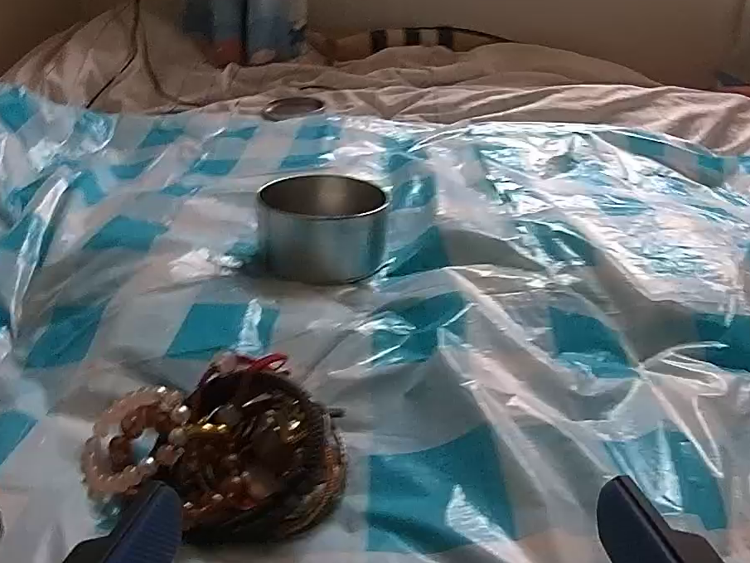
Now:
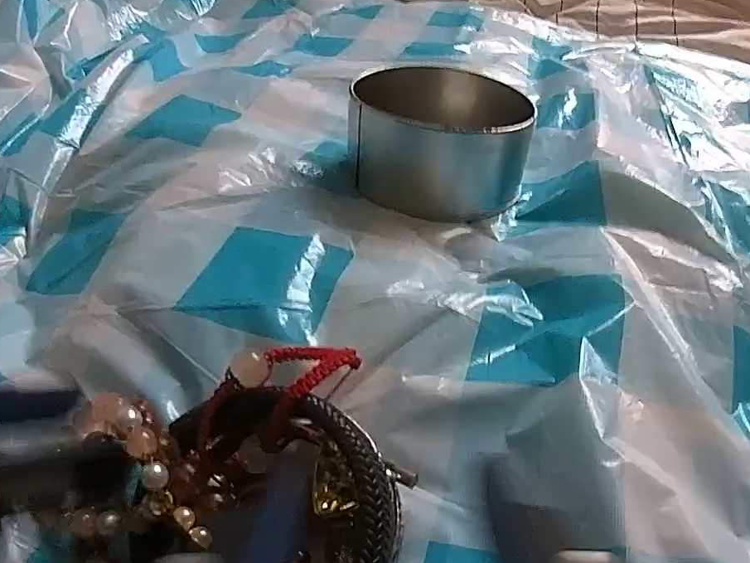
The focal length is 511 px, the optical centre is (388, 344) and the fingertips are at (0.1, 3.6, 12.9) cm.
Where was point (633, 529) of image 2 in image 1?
[490, 415]
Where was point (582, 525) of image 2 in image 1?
[459, 422]
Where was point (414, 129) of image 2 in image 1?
[306, 222]
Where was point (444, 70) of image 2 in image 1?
[316, 176]
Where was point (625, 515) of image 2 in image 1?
[483, 409]
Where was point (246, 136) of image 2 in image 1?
[181, 242]
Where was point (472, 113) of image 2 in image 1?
[343, 205]
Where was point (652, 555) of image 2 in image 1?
[507, 428]
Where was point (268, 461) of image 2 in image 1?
[249, 431]
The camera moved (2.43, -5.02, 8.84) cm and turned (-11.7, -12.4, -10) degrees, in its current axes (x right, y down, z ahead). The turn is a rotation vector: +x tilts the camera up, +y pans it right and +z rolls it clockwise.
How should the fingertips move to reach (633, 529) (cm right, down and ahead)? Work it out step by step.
In image 1: (490, 415)
Lens distortion: too large to triangulate
Estimated depth ≈ 11.9 cm
Right of the camera ≈ 6.5 cm
Down from the camera ≈ 4.9 cm
From the fingertips = (right, down, depth) - fingertips = (6.5, 4.9, 11.9) - (0.1, 3.6, 12.9) = (6.4, 1.3, -1.0) cm
Between the fingers? no
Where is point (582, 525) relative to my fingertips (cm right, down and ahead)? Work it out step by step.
In image 1: (459, 422)
Lens distortion: too large to triangulate
Estimated depth ≈ 12.7 cm
Right of the camera ≈ 5.3 cm
Down from the camera ≈ 5.0 cm
From the fingertips = (right, down, depth) - fingertips = (5.3, 5.0, 12.7) - (0.1, 3.6, 12.9) = (5.2, 1.4, -0.2) cm
Between the fingers? no
